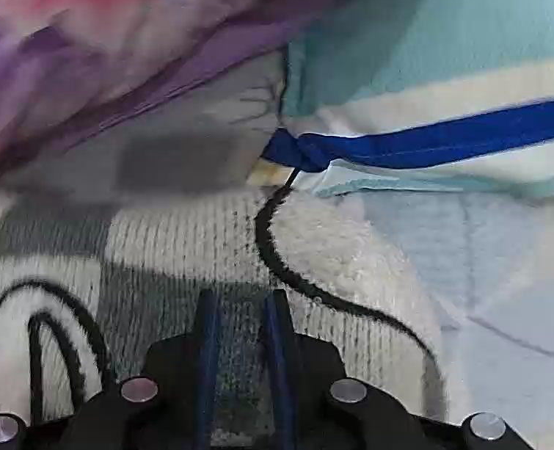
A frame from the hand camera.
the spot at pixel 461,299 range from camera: 22.6 centimeters
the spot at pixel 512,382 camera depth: 21.0 centimeters
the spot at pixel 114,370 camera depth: 12.6 centimeters
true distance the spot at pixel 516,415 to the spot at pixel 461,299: 7.4 centimeters
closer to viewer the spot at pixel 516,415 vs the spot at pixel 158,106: the spot at pixel 516,415
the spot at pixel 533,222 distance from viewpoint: 23.7 centimeters
